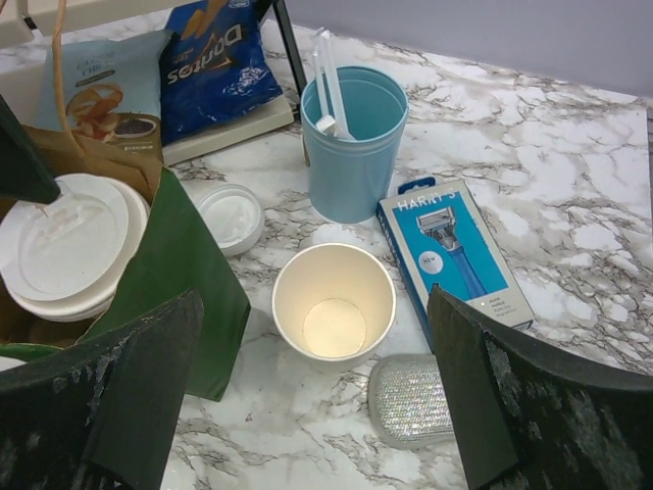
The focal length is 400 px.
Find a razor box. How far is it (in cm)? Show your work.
Location: (436, 232)
Edge pixels: (404, 281), (496, 244)
Apparent size = sqrt((496 - 404)^2 + (281 - 244)^2) = 99 px
True size: about 11.8 cm
Depth = focal length * true size / apparent size = 400 * 11.8 / 99 = 47.7 cm
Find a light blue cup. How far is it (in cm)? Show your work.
Location: (350, 173)
Edge pixels: (354, 66), (354, 222)
Apparent size = 222 - 66 = 156 px
True size: about 17.9 cm
Depth = focal length * true size / apparent size = 400 * 17.9 / 156 = 45.9 cm
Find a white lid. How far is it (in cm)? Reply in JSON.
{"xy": [232, 211], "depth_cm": 49.8}
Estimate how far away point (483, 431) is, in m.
0.098
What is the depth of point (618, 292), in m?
0.474
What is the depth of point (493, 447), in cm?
9.2
